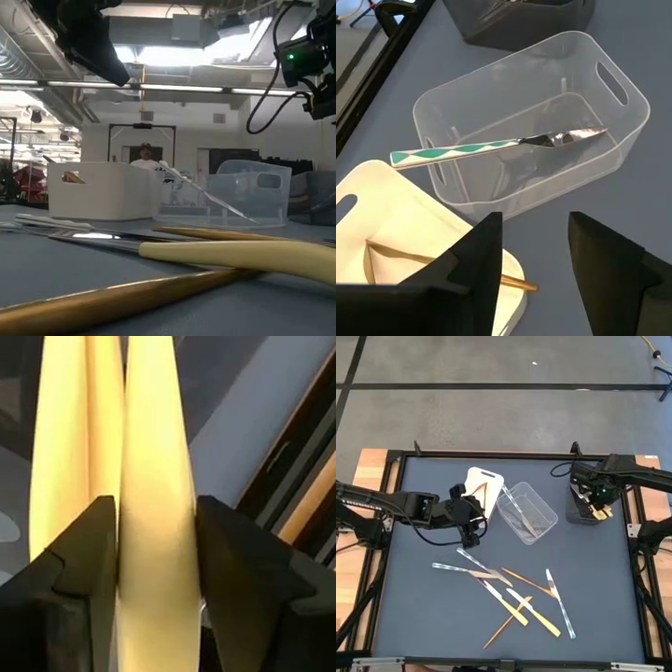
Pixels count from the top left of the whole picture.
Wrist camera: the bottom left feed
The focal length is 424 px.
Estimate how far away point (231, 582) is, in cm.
7.9
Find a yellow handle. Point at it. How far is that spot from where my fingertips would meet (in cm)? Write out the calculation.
Where the fingertips would meet: pixel (152, 526), depth ≈ 10.9 cm
Yellow handle: pixel (156, 512), depth ≈ 9.8 cm
Ahead = object depth − fingertip depth = 9.8 − 10.9 = -1.1 cm
Right of the fingertips ≈ 0.0 cm
Down from the fingertips ≈ -0.5 cm
Straight-line distance = √(ahead² + right² + down²) = √((-1.1)² + 0.0² + (-0.5)²) = 1.2 cm
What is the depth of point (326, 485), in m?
0.26
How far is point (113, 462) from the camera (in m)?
0.13
